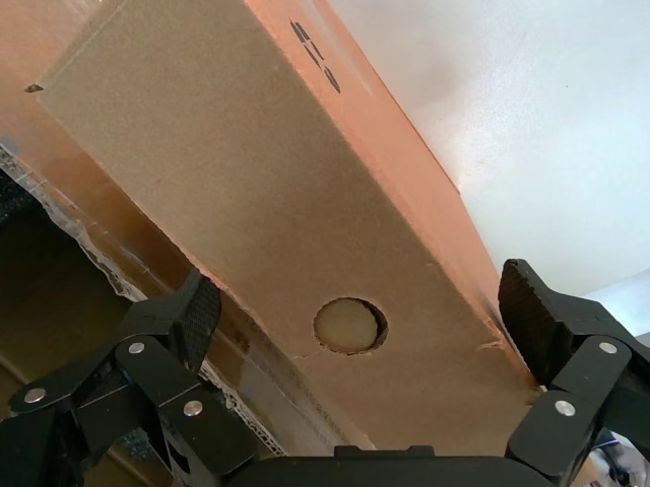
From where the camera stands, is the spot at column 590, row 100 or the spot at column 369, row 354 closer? Should be the spot at column 369, row 354.
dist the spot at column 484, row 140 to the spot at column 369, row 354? It's about 0.231 meters.
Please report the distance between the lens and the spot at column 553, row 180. Close to 0.317 meters.
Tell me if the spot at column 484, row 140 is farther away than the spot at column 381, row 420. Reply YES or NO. YES
